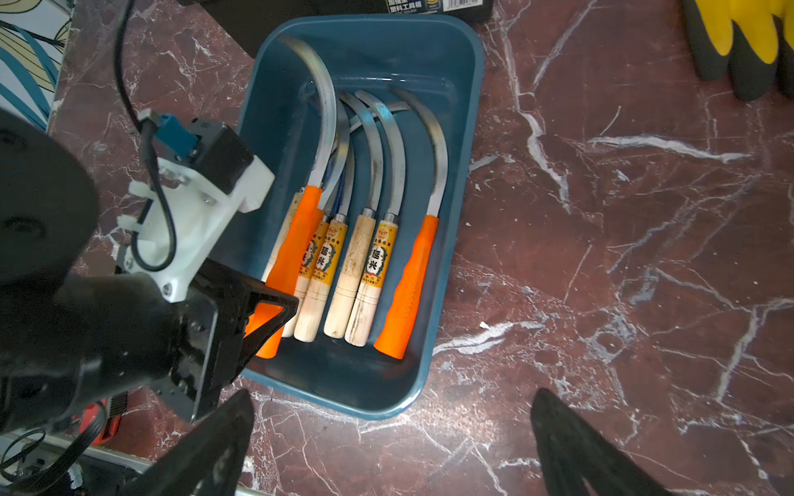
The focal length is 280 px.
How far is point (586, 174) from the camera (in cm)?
28.8
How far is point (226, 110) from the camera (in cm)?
41.0
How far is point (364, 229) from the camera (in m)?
0.31
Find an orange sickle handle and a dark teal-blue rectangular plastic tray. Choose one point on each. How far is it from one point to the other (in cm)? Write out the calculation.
Orange sickle handle: at (401, 317), depth ≈ 29.2 cm
Dark teal-blue rectangular plastic tray: at (417, 52), depth ≈ 30.6 cm
Offset in the image plane ≈ 26.8 cm
Depth offset = 30.6 − 29.2 = 1.4 cm
Total distance = √(offset in the image plane² + depth offset²) = √(26.8² + 1.4²) = 26.8 cm
